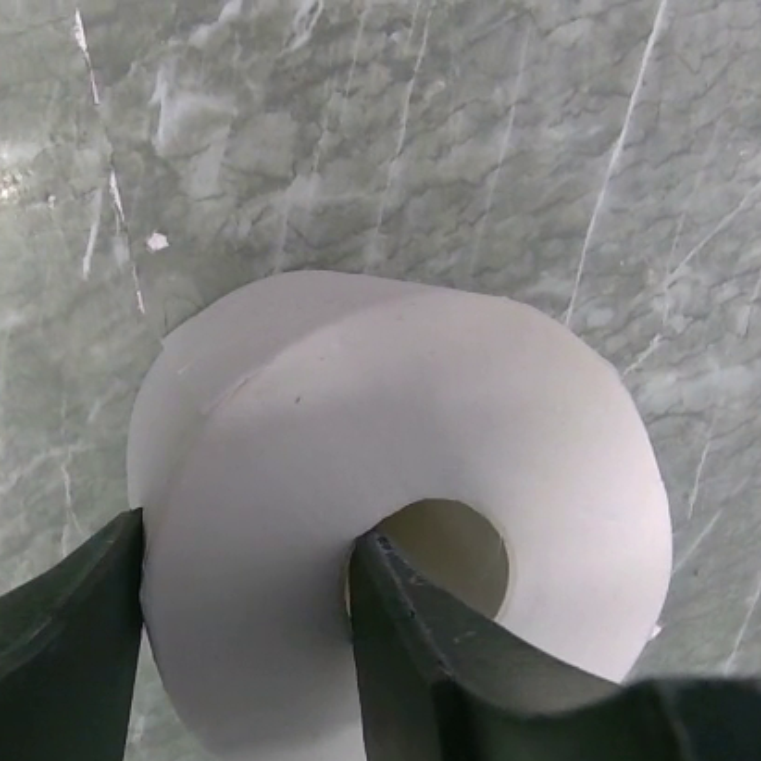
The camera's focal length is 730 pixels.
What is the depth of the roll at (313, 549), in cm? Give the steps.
Actual span: about 10.1 cm
Opposite edges: (150, 642), (618, 377)
Span in the image = sqrt((618 - 150)^2 + (642 - 377)^2) = 538 px
Depth = focal length * actual span / span in the image = 730 * 10.1 / 538 = 13.7 cm
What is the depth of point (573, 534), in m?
0.145
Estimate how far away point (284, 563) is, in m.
0.132
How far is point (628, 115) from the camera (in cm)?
23.3
